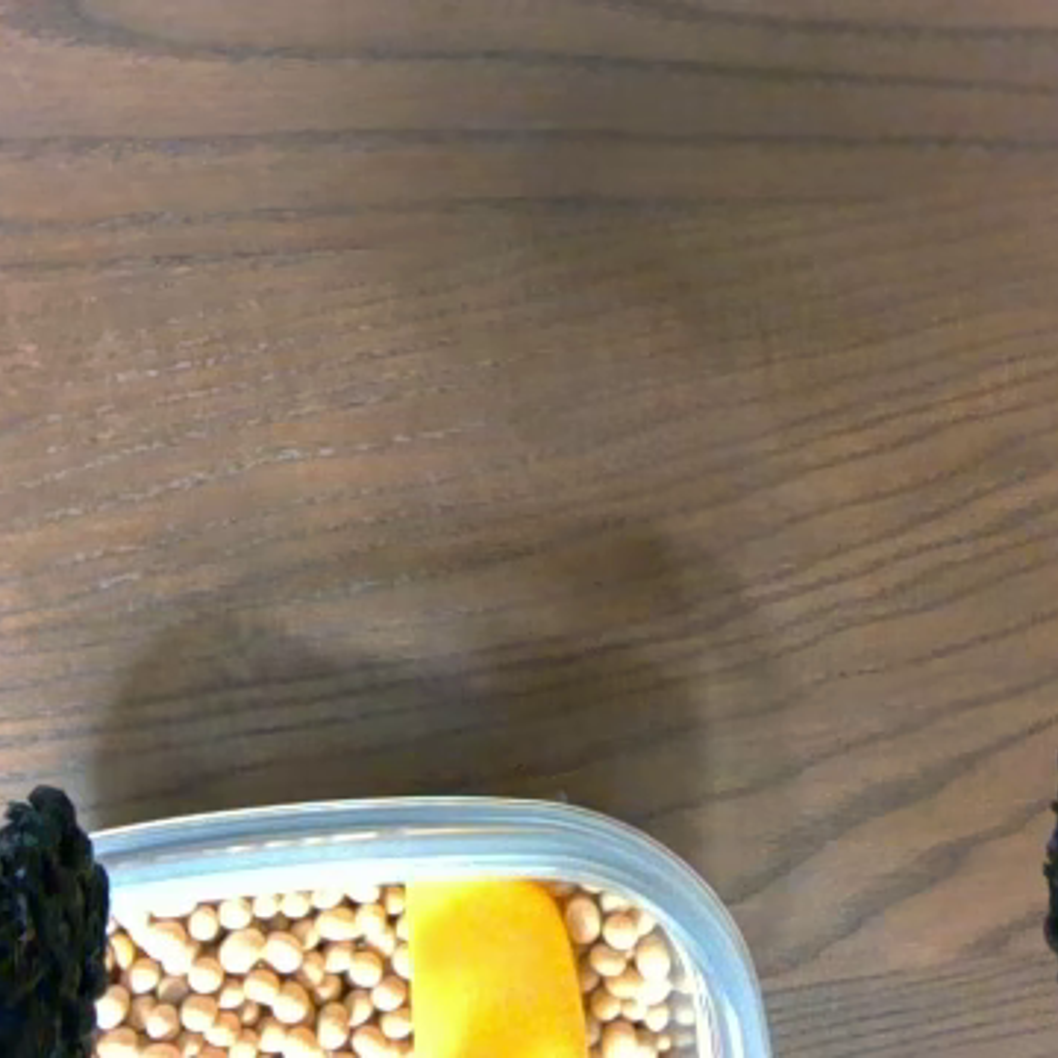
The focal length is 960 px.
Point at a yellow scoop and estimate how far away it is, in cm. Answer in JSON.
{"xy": [492, 959], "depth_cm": 16.6}
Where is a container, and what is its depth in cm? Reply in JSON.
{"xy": [180, 862], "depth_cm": 15.9}
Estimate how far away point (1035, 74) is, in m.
0.24
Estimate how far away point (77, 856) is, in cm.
9.3
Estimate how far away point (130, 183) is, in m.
0.23
